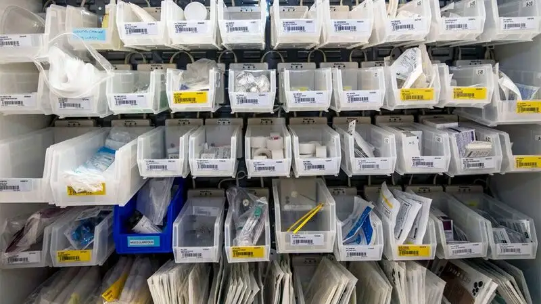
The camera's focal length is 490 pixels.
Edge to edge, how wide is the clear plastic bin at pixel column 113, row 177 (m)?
roughly 0.127 m

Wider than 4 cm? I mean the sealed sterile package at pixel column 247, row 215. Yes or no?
Yes.

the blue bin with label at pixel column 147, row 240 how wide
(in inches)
Best guess: 4.9 in.

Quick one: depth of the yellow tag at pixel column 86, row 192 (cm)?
Depth: 90.3 cm.

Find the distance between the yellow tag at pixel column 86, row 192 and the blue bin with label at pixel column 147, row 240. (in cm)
15.7 cm

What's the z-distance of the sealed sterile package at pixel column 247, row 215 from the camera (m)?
That's 1.040 m.

